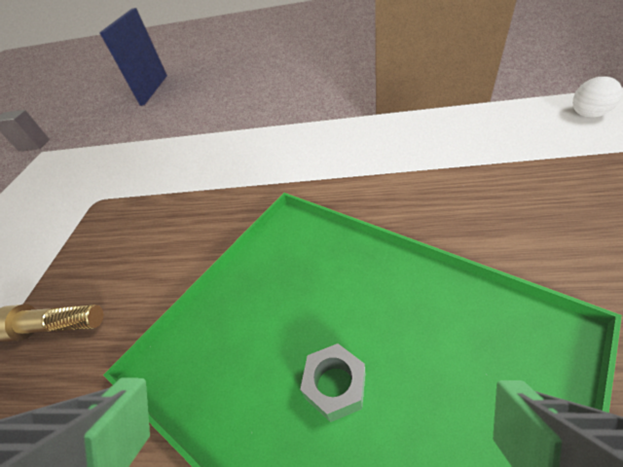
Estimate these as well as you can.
The tray at (x=384, y=316) sits 259 mm from the camera.
In terms of distance to the camera, between the nut at (x=325, y=364) and the ball at (x=597, y=96) the larger belongs to the ball.
Of the surface at (x=201, y=339) and the surface at (x=140, y=239), the more remote from the camera is the surface at (x=140, y=239).
